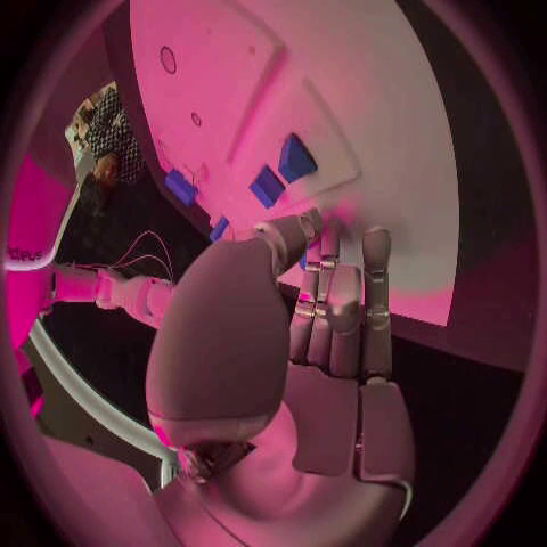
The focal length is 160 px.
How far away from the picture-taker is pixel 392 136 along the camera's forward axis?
2.00 inches

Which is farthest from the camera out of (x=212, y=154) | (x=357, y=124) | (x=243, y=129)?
(x=212, y=154)

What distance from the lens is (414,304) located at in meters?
0.129

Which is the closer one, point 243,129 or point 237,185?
point 243,129

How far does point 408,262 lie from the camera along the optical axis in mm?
100

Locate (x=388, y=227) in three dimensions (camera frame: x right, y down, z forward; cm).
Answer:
(8.1, -2.7, 9.3)

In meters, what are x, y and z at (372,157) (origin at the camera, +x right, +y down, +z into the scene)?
(0.053, -0.051, 0.066)

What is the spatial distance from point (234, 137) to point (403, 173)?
0.119 metres

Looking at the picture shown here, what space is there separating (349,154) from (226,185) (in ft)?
0.510

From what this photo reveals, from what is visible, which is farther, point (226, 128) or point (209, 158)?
point (209, 158)

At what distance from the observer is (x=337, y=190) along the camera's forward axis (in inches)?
3.86

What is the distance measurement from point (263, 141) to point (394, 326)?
27.9 centimetres

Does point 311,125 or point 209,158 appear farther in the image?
point 209,158

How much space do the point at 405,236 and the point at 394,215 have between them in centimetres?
1.7

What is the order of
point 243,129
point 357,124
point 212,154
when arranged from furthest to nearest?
point 212,154 → point 243,129 → point 357,124

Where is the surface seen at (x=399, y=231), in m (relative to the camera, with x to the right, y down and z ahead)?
(0.088, -0.024, 0.088)

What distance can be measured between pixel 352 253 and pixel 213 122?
0.515 feet

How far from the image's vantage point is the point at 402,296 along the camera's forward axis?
13.3cm

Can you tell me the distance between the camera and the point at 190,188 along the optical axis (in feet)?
0.789

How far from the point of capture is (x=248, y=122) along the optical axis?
0.299 feet

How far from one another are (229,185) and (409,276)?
0.690 ft

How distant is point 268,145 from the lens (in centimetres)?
9.4

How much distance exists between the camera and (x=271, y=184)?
0.111 metres
